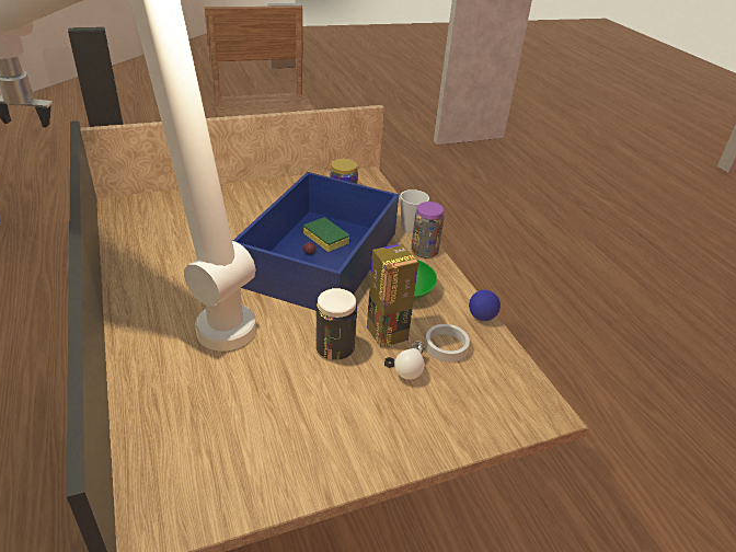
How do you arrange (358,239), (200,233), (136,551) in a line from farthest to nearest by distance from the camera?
(358,239), (200,233), (136,551)

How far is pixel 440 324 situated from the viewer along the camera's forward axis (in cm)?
130.1

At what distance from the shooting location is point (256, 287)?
1.379 m

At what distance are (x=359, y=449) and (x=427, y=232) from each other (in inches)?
24.19

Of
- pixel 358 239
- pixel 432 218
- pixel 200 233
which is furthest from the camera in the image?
pixel 358 239

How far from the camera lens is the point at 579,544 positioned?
1.629m

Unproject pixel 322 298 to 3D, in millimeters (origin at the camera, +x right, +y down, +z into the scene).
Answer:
(-88, 44, 1182)

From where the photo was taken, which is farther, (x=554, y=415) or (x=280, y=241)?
(x=280, y=241)

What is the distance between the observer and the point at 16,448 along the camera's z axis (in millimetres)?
1782

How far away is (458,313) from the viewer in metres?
1.371

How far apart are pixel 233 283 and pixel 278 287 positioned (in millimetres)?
204

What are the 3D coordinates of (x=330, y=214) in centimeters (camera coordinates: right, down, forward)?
(-10.3, -16.9, 165.9)

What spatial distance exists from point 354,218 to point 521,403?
27.74 inches

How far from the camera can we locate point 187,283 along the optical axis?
1.174 meters

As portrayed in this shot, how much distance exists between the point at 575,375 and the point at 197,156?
1618 millimetres

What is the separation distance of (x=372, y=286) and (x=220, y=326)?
31.6 cm

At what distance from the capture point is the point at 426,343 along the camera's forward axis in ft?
4.141

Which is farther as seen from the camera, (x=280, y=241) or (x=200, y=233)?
(x=280, y=241)

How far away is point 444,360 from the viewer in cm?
124.4

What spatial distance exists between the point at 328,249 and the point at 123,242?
504mm

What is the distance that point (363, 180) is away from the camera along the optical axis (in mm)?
1856

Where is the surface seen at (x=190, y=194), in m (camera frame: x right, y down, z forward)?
(-0.308, -0.142, 1.061)
